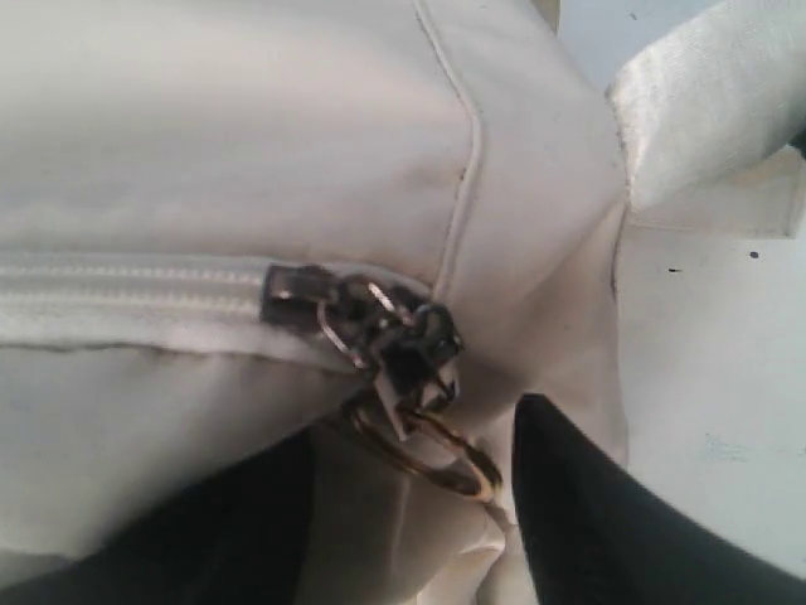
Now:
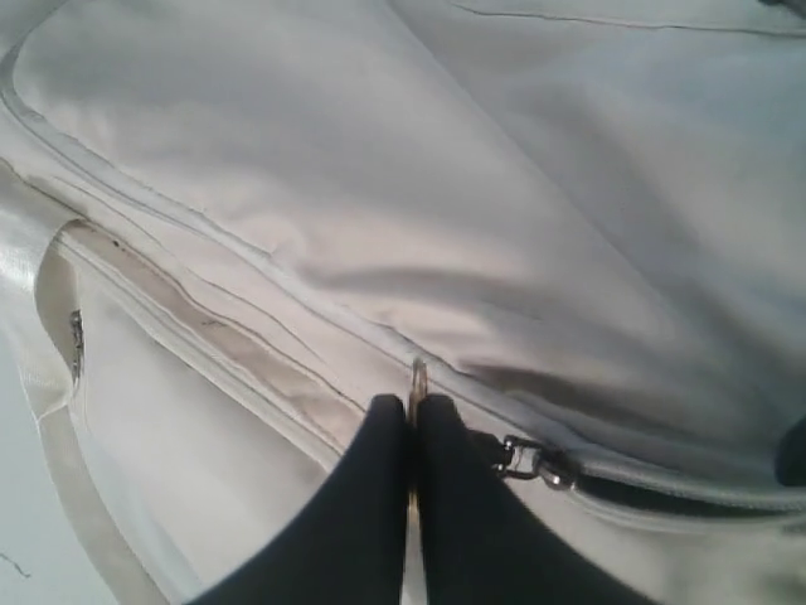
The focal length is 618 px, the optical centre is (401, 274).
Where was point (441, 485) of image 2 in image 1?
on the gripper
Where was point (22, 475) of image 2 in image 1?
out of view
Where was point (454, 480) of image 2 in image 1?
on the gripper
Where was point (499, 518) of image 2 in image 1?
on the gripper
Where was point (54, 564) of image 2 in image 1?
out of view
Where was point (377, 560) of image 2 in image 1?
on the gripper
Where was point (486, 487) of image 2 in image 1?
on the gripper
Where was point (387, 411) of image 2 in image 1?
on the gripper
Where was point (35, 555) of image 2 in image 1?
out of view
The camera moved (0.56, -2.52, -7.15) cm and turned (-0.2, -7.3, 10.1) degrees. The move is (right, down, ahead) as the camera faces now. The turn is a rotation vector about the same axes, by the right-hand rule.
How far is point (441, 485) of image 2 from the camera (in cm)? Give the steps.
Match in image 1: it moves with the camera, so can't triangulate
Depth by eye ≈ 8.4 cm
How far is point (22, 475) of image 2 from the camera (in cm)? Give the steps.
Match in image 1: out of view, so can't triangulate
Depth by eye ≈ 39.5 cm
